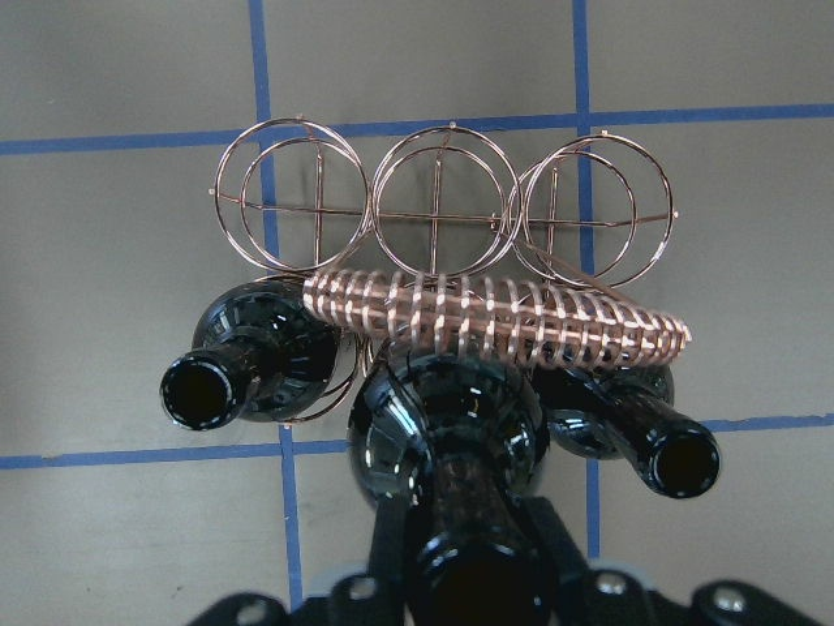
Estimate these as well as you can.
> What's the spacing between the jaw tips and the coiled handle located at 523,320? [cm]
The distance separating the coiled handle located at 523,320 from the fingertips is 6.3cm.
> What's the spacing between the jaw tips and the held bottle located at 450,432? [cm]
The distance separating the held bottle located at 450,432 from the fingertips is 3.2cm.
